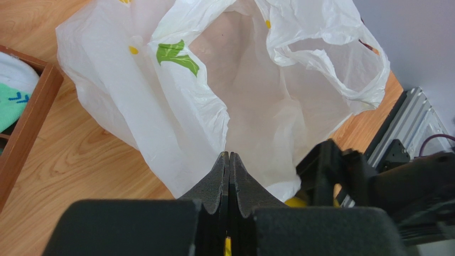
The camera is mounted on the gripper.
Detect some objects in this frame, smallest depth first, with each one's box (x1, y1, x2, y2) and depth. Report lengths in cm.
- brown wooden box: [0, 45, 63, 212]; 24.6 cm
- green and white cloth: [0, 52, 39, 133]; 26.1 cm

